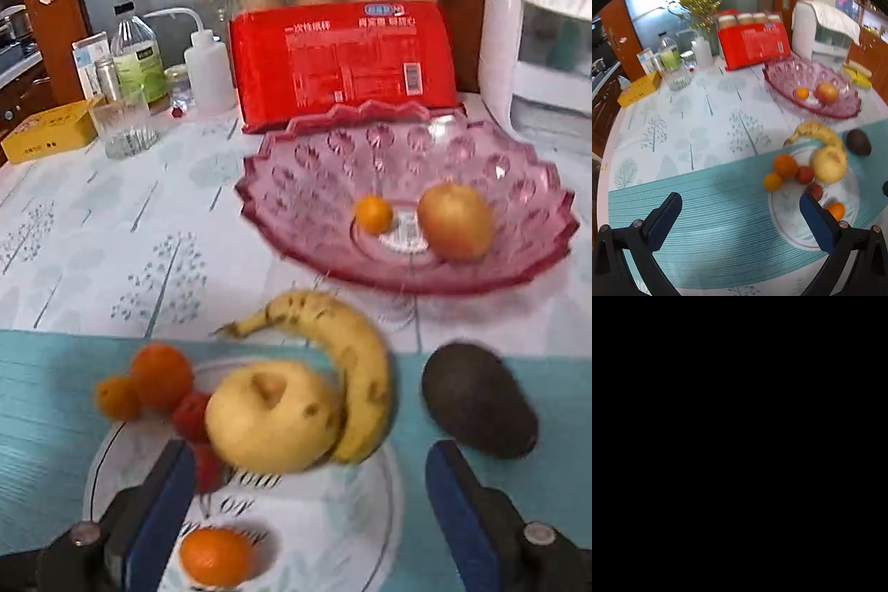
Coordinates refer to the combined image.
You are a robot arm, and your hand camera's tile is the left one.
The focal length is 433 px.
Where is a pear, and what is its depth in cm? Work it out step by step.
Position in the image: (271, 417)
Opposite edges: (204, 417), (343, 417)
Span in the image = 343 − 204 = 139 px
Physical span ≈ 7.6 cm
Depth = focal length × physical span ÷ span in the image = 433 × 7.6 ÷ 139 = 23.7 cm
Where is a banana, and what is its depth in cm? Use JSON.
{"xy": [352, 357], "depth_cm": 27.1}
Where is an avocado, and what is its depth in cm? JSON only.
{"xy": [479, 410], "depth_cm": 22.4}
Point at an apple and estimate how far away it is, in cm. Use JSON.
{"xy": [455, 222], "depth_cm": 30.4}
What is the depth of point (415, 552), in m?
0.220
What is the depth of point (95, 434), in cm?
27.7
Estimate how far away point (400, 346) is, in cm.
30.7
